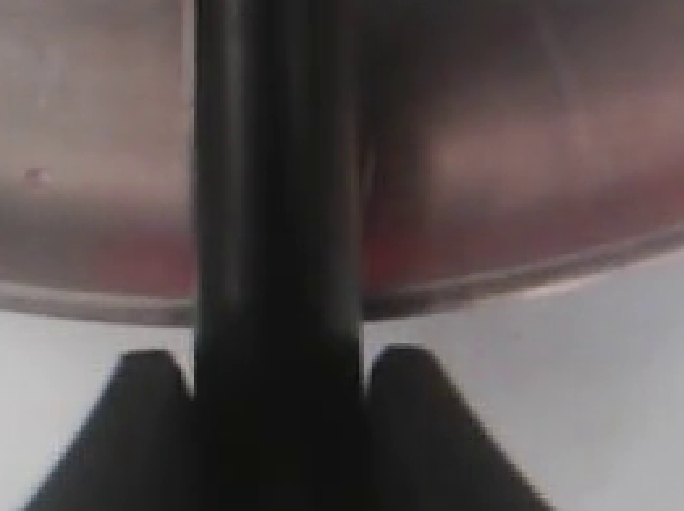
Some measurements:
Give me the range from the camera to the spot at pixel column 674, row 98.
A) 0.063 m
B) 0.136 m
B)
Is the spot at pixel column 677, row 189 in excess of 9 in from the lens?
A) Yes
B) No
B)
